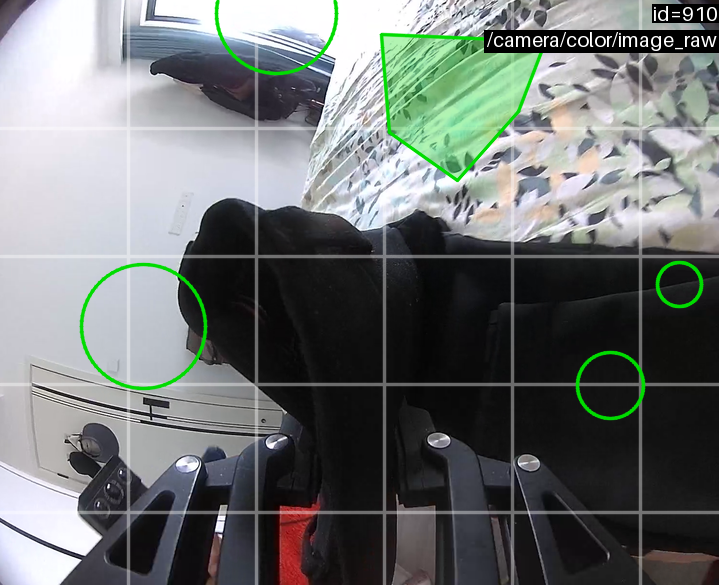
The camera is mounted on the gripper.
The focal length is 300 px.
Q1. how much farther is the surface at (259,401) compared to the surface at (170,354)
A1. Depth difference is 0.29 m.

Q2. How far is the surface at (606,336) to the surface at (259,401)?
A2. Looks like 2.17 m.

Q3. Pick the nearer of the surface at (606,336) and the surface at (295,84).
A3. It looks like the surface at (606,336) is nearer.

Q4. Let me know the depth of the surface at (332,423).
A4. It's about 0.07 m away.

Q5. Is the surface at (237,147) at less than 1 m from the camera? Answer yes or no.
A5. no

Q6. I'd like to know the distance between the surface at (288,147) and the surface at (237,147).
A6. Roughly 0.45 m.

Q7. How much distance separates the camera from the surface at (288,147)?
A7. Roughly 2.29 m.

